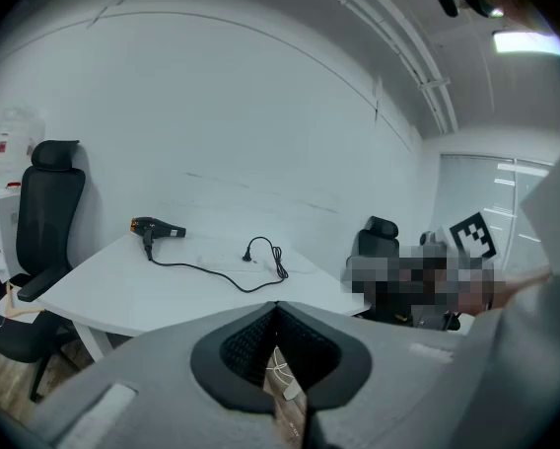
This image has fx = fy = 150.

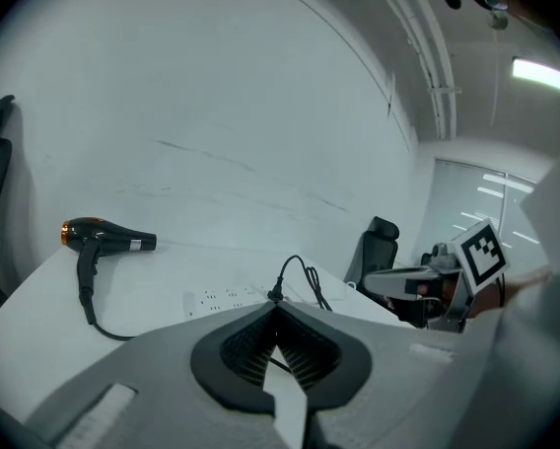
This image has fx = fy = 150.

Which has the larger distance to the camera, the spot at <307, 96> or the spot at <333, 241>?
The spot at <333, 241>.
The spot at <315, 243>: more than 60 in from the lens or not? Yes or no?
No.
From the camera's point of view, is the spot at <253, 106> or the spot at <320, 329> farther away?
The spot at <253, 106>.
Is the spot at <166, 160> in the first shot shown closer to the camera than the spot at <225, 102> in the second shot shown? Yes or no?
No.
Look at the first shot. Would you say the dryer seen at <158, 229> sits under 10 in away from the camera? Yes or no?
No.
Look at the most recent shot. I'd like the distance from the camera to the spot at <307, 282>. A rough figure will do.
19 in.
